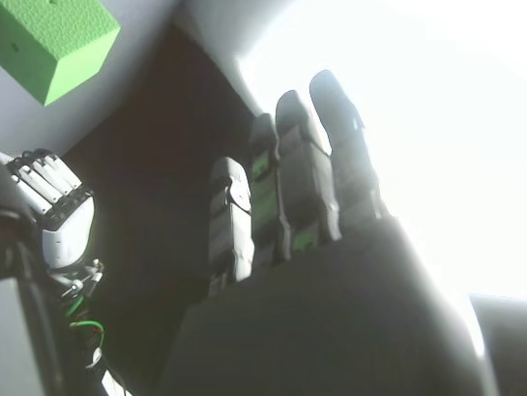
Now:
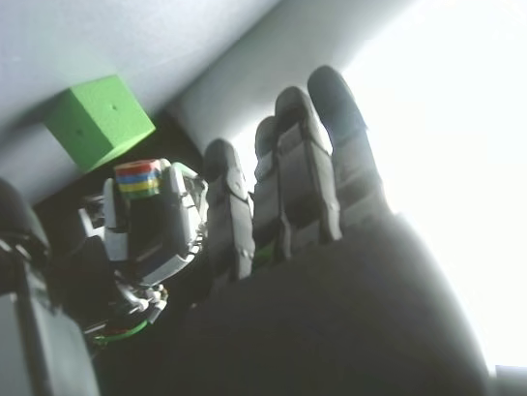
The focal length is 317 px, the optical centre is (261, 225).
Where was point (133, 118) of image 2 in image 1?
[84, 14]
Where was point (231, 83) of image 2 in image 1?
out of view
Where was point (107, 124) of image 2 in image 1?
[43, 26]
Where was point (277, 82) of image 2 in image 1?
out of view
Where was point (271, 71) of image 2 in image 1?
out of view
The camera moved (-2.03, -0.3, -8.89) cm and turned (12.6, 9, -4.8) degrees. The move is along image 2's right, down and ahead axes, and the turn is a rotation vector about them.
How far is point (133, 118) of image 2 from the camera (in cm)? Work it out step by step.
In image 1: (84, 14)
Lens distortion: small
Without the rotation = (84, 14) rotated by (-12.6, -9, 4.8) degrees = (55, 74)
Disparity in x = 55 - 133 = -78 px
Pixels from centre = 55 - 261 = -206 px
Depth = (focal length * move right - pixels from centre * move ahead) / disparity = (317 * (-2.03) - (-206) * (-8.89)) / (-78) = (-643.51 - 1831.34) / (-78) = -2474.85 / (-78) = 31.7 cm
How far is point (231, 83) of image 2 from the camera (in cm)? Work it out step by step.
In image 1: out of view, so can't triangulate
Depth: about 61.5 cm
